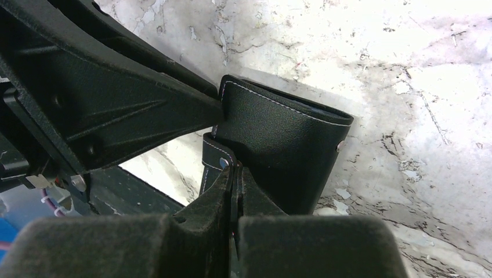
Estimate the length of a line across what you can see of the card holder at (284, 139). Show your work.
Actual size ≈ 7.3 cm
Opposite edges: (216, 126), (332, 168)
Size in pixels = √((332 − 216)² + (168 − 126)²) = 123 px
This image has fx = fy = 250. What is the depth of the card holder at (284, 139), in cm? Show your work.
Distance = focal length × actual size / size in pixels = 250 × 7.3 / 123 = 14.8 cm
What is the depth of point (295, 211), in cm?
14.9
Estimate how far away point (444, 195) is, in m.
0.124
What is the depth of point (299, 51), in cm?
13.5
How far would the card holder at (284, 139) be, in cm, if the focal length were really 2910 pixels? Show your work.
Distance = focal length × actual size / size in pixels = 2910 × 7.3 / 123 = 172.7 cm
